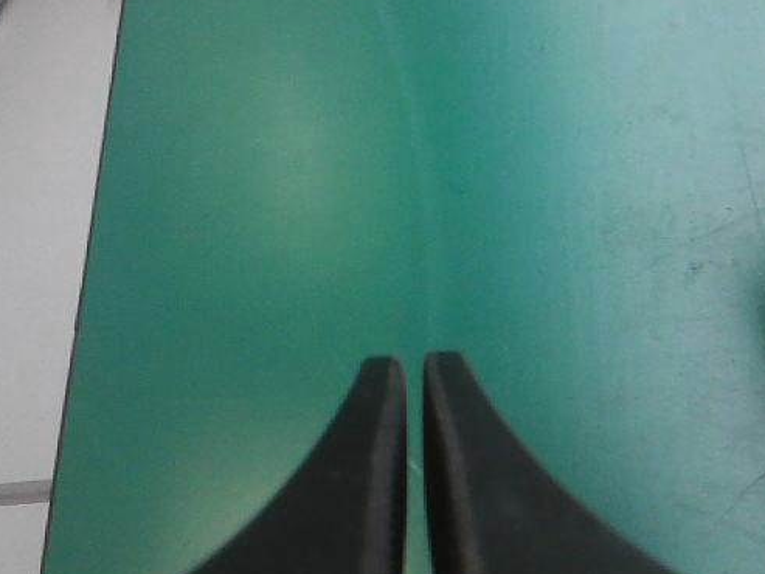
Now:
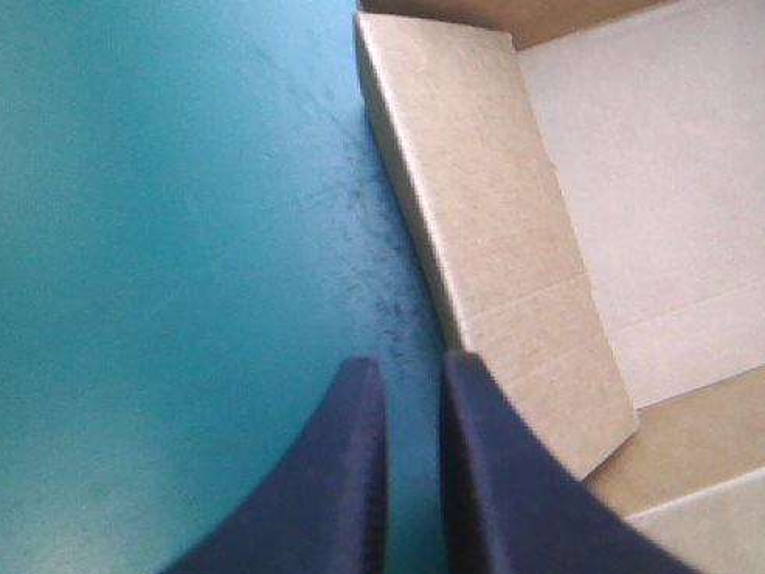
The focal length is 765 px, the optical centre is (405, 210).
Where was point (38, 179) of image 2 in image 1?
[599, 106]
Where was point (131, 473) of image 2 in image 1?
[653, 395]
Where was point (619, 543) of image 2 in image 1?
on the gripper
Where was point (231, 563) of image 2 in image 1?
on the gripper
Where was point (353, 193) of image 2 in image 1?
out of view
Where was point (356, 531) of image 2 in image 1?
on the gripper
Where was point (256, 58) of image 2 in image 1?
out of view
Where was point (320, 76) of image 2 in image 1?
out of view
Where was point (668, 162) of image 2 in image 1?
out of view
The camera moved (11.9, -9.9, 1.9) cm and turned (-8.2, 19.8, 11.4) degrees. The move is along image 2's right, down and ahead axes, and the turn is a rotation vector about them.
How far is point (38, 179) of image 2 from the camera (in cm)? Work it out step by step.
In image 1: (599, 106)
Lens distortion: small
Without the rotation = (599, 106) rotated by (8.2, -19.8, -11.4) degrees = (298, -16)
Shift in x = 298 - 38 = 260 px
Pixels from centre = 298 - 405 = -107 px
Depth = (focal length * move right - pixels from centre * move ahead) / shift = (765 * 11.9 - (-107) * 1.9) / 260 = (9103.5 - (-203.3)) / 260 = 9306.8 / 260 = 35.8 cm
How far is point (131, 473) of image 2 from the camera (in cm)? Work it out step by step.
In image 1: (653, 395)
Lens distortion: small
Without the rotation = (653, 395) rotated by (8.2, -19.8, -11.4) degrees = (398, 252)
Shift in x = 398 - 131 = 267 px
Pixels from centre = 398 - 405 = -7 px
Depth = (focal length * move right - pixels from centre * move ahead) / shift = (765 * 11.9 - (-7) * 1.9) / 267 = (9103.5 - (-13.3)) / 267 = 9116.8 / 267 = 34.1 cm
